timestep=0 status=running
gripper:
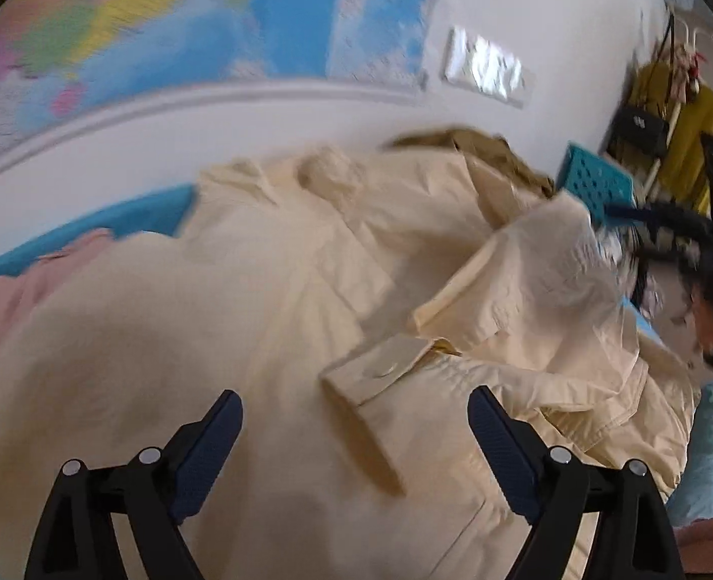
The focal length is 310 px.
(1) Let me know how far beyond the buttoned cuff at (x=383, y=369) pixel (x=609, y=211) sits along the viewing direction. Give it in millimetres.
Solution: ~431 mm.
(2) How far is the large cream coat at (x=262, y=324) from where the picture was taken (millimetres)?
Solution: ~196 mm.
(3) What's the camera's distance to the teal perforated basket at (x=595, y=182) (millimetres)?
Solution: ~623 mm.
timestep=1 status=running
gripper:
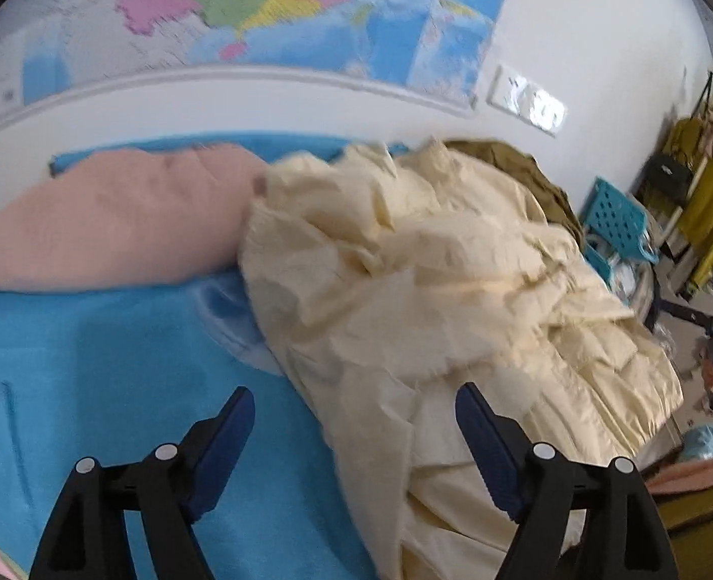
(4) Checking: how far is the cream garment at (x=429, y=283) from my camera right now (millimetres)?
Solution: ~230 mm.
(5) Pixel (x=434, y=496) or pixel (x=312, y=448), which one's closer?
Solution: Pixel (x=434, y=496).
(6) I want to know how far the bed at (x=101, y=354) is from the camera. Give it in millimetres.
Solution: ~177 mm.
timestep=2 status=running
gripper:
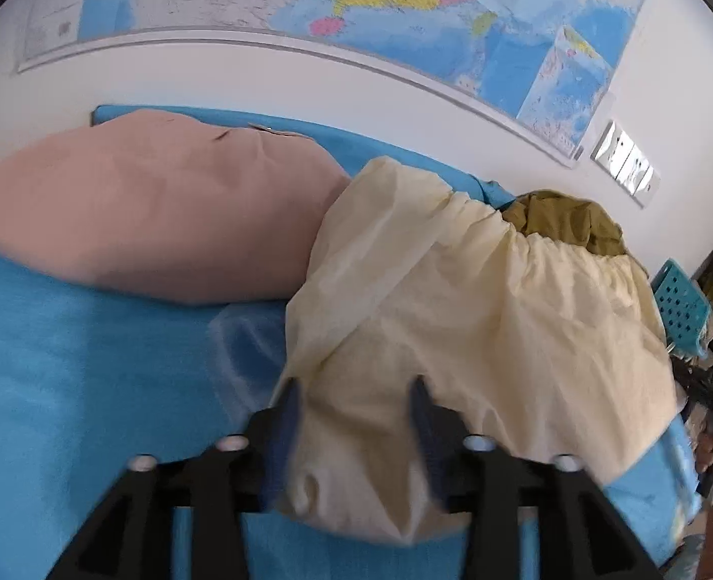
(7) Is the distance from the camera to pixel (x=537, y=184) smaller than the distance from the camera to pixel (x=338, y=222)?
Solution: No.
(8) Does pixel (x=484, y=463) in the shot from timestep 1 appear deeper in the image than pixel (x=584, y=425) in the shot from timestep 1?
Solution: No.
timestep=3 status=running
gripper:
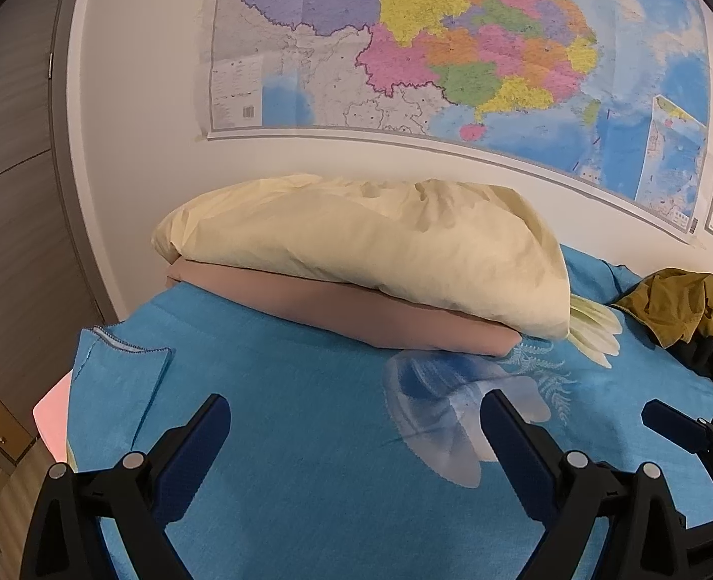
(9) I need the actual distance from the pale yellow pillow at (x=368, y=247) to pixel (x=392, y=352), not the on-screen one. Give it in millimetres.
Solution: ~97 mm.
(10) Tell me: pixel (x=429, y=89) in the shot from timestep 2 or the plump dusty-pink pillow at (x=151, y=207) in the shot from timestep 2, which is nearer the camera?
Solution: The plump dusty-pink pillow at (x=151, y=207) in the shot from timestep 2.
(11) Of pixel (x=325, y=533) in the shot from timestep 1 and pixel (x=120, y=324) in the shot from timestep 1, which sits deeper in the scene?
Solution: Pixel (x=120, y=324) in the shot from timestep 1.
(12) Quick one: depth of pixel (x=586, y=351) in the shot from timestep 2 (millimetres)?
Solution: ~156 mm.
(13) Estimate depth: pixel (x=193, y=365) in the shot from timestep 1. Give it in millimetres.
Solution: ~196 mm.
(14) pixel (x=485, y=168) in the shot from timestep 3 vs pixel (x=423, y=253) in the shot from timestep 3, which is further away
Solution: Pixel (x=485, y=168) in the shot from timestep 3.
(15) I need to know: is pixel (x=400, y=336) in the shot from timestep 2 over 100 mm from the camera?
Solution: Yes.
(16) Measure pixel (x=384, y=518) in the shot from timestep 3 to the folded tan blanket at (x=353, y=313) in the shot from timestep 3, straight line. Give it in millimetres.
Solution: ~178 mm.
